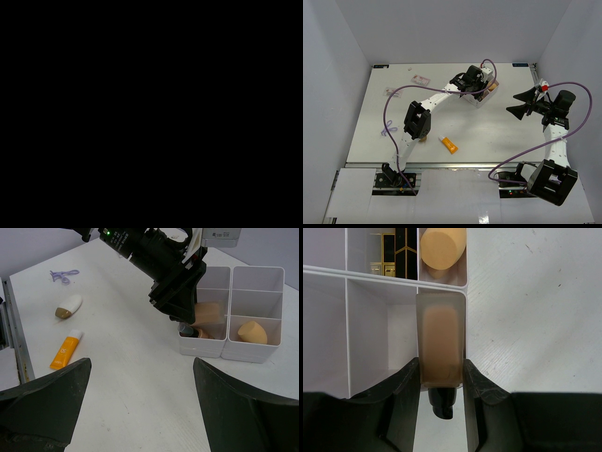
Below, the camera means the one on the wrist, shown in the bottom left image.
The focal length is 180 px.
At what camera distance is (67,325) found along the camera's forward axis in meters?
0.534

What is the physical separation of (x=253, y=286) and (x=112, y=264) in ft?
1.640

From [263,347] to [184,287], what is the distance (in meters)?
0.196

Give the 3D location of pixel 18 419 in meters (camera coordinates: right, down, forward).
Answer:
(-0.050, 0.029, 0.068)

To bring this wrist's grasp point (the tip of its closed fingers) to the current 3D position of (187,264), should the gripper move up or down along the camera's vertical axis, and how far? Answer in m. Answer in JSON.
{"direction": "up", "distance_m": 0.122}

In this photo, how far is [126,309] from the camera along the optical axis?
0.538 m

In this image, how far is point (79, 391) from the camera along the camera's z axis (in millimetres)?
126

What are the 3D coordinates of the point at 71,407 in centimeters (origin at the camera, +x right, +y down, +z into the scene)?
(-4.9, 4.1, 11.5)

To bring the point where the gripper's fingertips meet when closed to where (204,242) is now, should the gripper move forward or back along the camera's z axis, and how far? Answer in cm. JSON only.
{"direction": "forward", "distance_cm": 7.0}

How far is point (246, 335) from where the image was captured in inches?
13.39

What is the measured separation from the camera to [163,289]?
272 millimetres

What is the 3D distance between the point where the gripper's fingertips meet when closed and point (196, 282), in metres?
0.172

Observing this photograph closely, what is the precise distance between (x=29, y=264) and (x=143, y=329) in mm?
665

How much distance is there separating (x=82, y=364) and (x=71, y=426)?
4.2cm

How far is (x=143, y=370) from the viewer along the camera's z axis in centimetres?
41.7

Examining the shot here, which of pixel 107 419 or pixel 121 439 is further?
pixel 107 419

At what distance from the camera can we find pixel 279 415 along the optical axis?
0.053 metres

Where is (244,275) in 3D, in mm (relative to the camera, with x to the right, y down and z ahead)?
(197, -139, 377)

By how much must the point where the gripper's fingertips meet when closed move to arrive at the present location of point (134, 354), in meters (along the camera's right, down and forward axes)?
(-0.031, 0.012, 0.295)

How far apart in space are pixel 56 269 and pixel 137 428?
682 millimetres

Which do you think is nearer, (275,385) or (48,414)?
(48,414)

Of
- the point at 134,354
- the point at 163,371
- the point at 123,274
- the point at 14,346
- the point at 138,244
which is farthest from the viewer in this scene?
the point at 123,274

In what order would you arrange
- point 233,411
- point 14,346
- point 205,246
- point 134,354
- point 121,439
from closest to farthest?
point 233,411 < point 205,246 < point 121,439 < point 134,354 < point 14,346

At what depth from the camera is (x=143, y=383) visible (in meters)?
0.399

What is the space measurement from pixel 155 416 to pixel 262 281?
0.349m

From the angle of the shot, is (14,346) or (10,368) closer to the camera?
(10,368)

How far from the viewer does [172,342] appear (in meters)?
0.451
